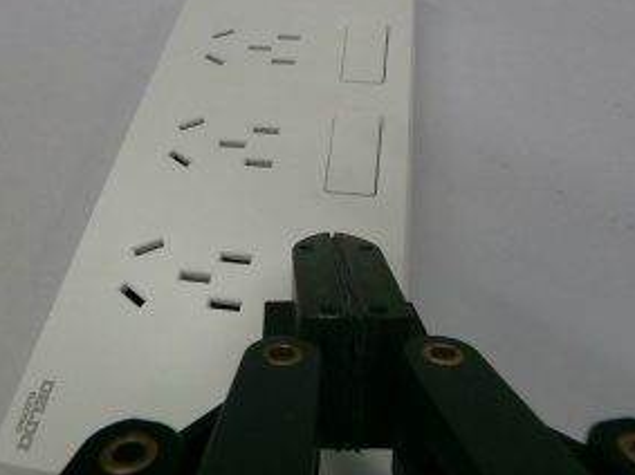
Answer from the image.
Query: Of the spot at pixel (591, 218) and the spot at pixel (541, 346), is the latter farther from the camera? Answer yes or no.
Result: no
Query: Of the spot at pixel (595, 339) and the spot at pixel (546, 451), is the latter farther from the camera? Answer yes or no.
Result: no
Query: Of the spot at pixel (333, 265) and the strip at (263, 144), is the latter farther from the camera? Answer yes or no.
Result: yes
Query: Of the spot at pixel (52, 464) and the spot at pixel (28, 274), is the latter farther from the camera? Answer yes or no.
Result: yes
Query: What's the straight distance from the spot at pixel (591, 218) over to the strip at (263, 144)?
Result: around 10.2 cm
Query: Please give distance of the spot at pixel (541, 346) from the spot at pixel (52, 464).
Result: around 12.1 cm
